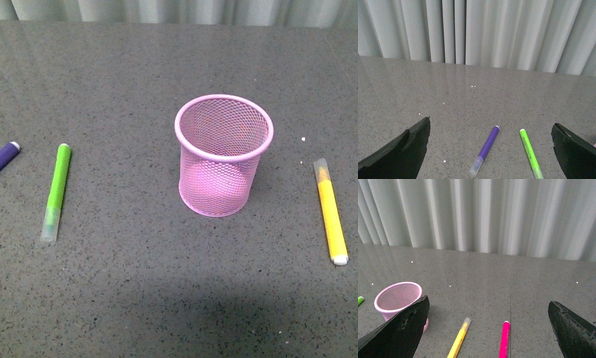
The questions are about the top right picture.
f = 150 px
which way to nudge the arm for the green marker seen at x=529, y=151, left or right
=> right
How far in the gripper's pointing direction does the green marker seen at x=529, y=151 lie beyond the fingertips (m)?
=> 0.14 m
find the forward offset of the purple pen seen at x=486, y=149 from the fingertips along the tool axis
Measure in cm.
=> 14 cm
